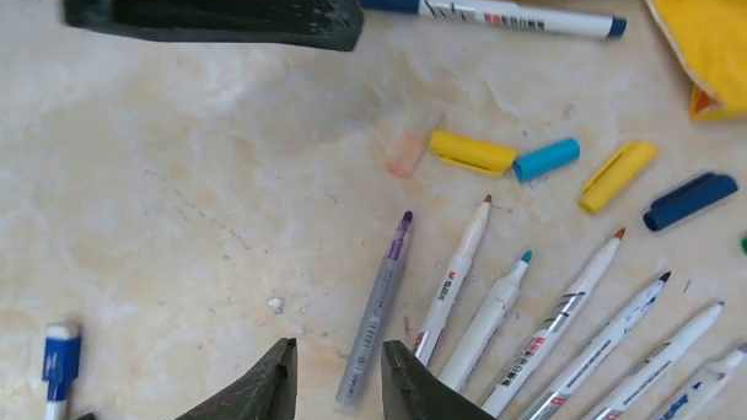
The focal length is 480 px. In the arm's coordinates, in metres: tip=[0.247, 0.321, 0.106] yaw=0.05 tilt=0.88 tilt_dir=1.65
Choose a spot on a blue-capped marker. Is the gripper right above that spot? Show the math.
Blue-capped marker: at (63, 338)
Spot straight below the gripper: (350, 321)
Offset right in the image: about -0.146 m
Offset up in the image: about -0.009 m
Image right, in the arm's axes = (cos(yaw), sin(yaw)) = (cos(0.05), sin(0.05)) = (0.999, 0.050)
Image up, in the arm's axes = (-sin(yaw), cos(yaw)) = (-0.050, 0.999)
Move = offset right * image right + offset up * image up = -0.146 * (0.999, 0.050) + (-0.009) * (-0.050, 0.999) = (-0.145, -0.016) m
New position = tip + move = (0.247, 0.321) + (-0.145, -0.016) = (0.102, 0.305) m
Distance to move = sqrt((-0.145)^2 + (-0.016)^2) = 0.146 m
Lined up (within 0.02 m)? 0.146 >= 0.02, so no
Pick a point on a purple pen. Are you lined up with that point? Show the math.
Purple pen: at (391, 272)
Spot straight below the gripper: (350, 321)
Offset right in the image: about 0.020 m
Offset up in the image: about 0.025 m
Image right, in the arm's axes = (cos(yaw), sin(yaw)) = (cos(0.05), sin(0.05)) = (0.999, 0.050)
Image up, in the arm's axes = (-sin(yaw), cos(yaw)) = (-0.050, 0.999)
Move = offset right * image right + offset up * image up = 0.020 * (0.999, 0.050) + 0.025 * (-0.050, 0.999) = (0.019, 0.026) m
New position = tip + move = (0.247, 0.321) + (0.019, 0.026) = (0.266, 0.347) m
Distance to move = sqrt(0.019^2 + 0.026^2) = 0.032 m
Lined up (within 0.02 m)? 0.032 >= 0.02, so no
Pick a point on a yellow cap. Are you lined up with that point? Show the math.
Yellow cap: at (628, 161)
Spot straight below the gripper: (350, 321)
Offset right in the image: about 0.134 m
Offset up in the image: about 0.078 m
Image right, in the arm's axes = (cos(yaw), sin(yaw)) = (cos(0.05), sin(0.05)) = (0.999, 0.050)
Image up, in the arm's axes = (-sin(yaw), cos(yaw)) = (-0.050, 0.999)
Move = offset right * image right + offset up * image up = 0.134 * (0.999, 0.050) + 0.078 * (-0.050, 0.999) = (0.130, 0.085) m
New position = tip + move = (0.247, 0.321) + (0.130, 0.085) = (0.377, 0.406) m
Distance to move = sqrt(0.130^2 + 0.085^2) = 0.155 m
Lined up (within 0.02 m)? 0.155 >= 0.02, so no
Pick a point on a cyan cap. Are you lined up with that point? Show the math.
Cyan cap: at (559, 154)
Spot straight below the gripper: (350, 321)
Offset right in the image: about 0.100 m
Offset up in the image: about 0.082 m
Image right, in the arm's axes = (cos(yaw), sin(yaw)) = (cos(0.05), sin(0.05)) = (0.999, 0.050)
Image up, in the arm's axes = (-sin(yaw), cos(yaw)) = (-0.050, 0.999)
Move = offset right * image right + offset up * image up = 0.100 * (0.999, 0.050) + 0.082 * (-0.050, 0.999) = (0.096, 0.087) m
New position = tip + move = (0.247, 0.321) + (0.096, 0.087) = (0.343, 0.408) m
Distance to move = sqrt(0.096^2 + 0.087^2) = 0.130 m
Lined up (within 0.02 m)? 0.130 >= 0.02, so no
